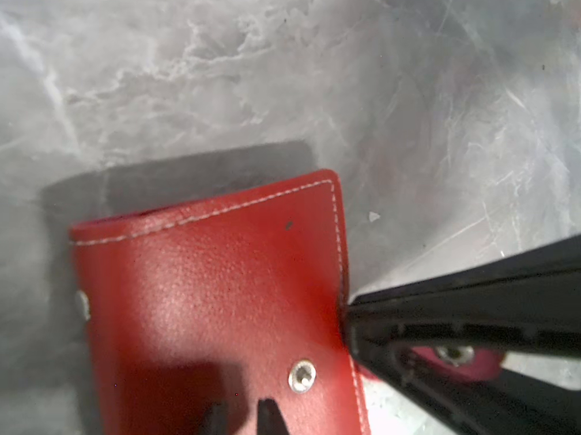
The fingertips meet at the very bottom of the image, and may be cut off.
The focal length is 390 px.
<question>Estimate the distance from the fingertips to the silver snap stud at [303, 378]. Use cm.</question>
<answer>2.3cm.</answer>
